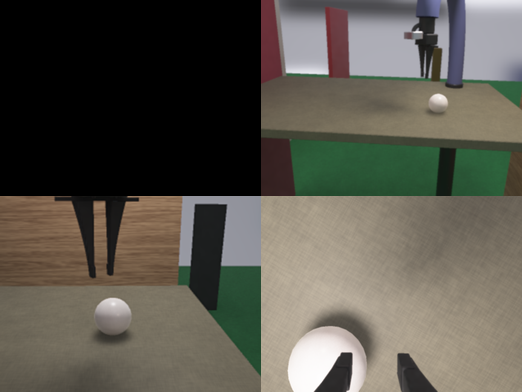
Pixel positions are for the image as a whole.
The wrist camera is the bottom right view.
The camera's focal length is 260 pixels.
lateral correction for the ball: left
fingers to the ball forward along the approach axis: 0.060 meters
